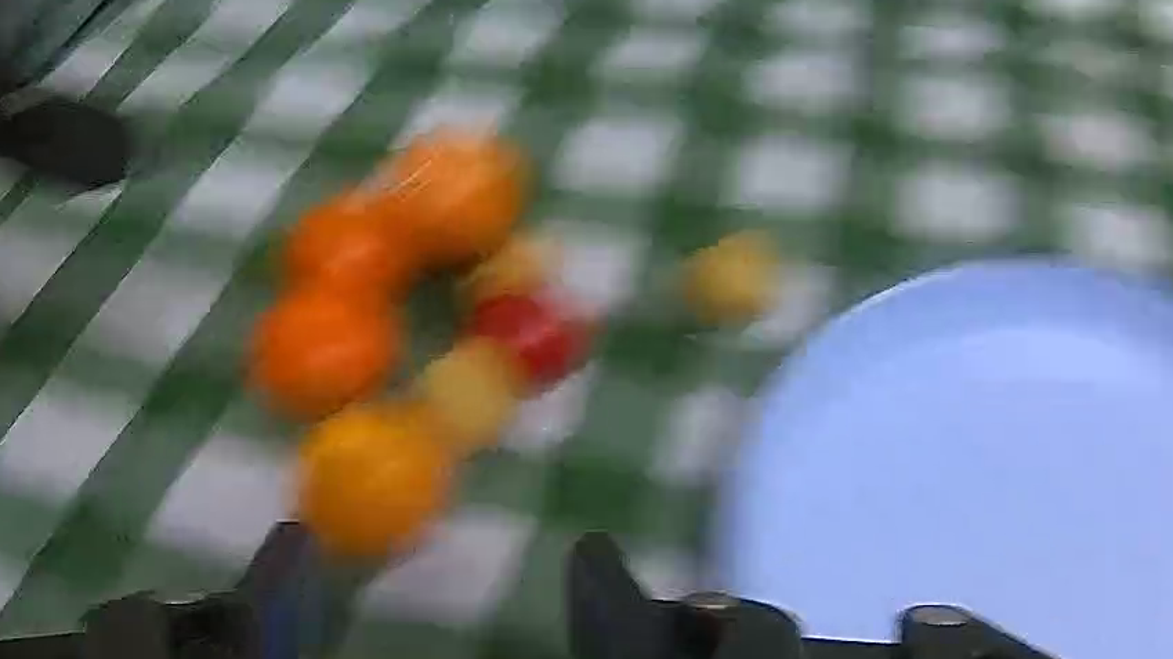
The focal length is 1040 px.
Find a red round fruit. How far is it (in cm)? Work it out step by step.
Position in the image: (533, 328)
Edge pixels: (491, 297), (573, 368)
Span in the image = sqrt((573 - 491)**2 + (368 - 297)**2) = 108 px
True span ~ 3.3 cm
Distance = focal length * true span / span in the image = 1040 * 3.3 / 108 = 31.8 cm
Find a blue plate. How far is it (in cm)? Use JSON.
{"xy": [1086, 459], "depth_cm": 27.2}
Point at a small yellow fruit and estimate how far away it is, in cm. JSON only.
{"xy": [732, 278], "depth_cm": 33.2}
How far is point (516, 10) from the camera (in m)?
0.505
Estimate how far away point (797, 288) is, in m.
0.345
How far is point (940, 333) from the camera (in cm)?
28.6
